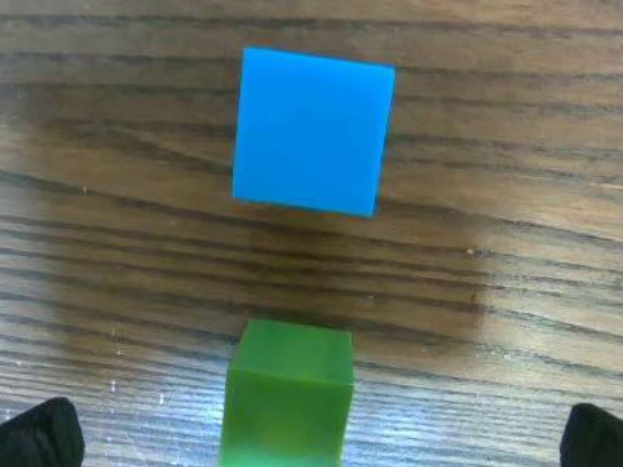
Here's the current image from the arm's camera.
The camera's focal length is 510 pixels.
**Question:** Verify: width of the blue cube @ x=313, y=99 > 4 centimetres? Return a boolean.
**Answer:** false

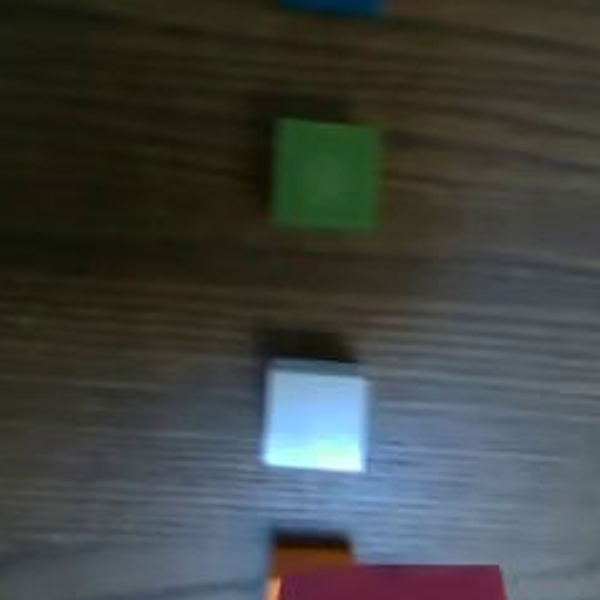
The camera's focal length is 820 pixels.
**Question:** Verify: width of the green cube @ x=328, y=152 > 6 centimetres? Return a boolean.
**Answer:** false

